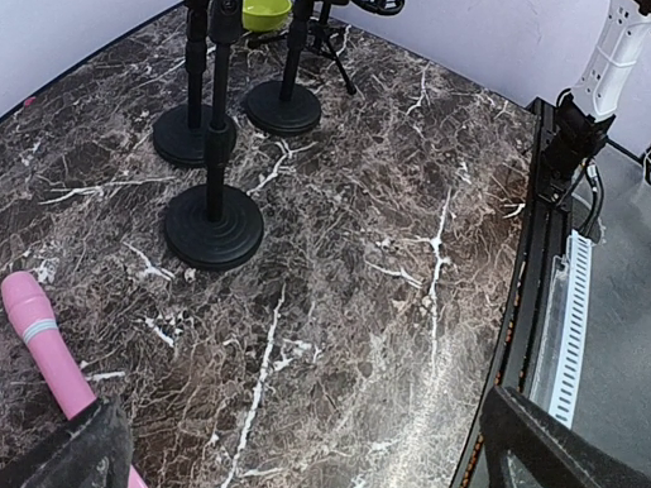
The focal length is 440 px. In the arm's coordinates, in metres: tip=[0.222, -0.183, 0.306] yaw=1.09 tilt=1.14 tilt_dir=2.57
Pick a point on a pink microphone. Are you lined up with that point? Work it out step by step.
Pink microphone: at (28, 310)
Going straight down, the gripper lands at: (244, 479)
Error right in the image: about -0.206 m
Error up in the image: about 0.117 m
Image right, in the arm's axes = (cos(yaw), sin(yaw)) = (cos(1.09), sin(1.09)) = (0.462, 0.887)
Image up, in the arm's axes = (-sin(yaw), cos(yaw)) = (-0.887, 0.462)
Move = error right * image right + error up * image up = -0.206 * (0.462, 0.887) + 0.117 * (-0.887, 0.462) = (-0.199, -0.129) m
New position = tip + move = (0.222, -0.183) + (-0.199, -0.129) = (0.023, -0.312) m
Distance to move = sqrt((-0.199)^2 + (-0.129)^2) = 0.237 m
Lined up (within 0.02 m)? 0.237 >= 0.02, so no
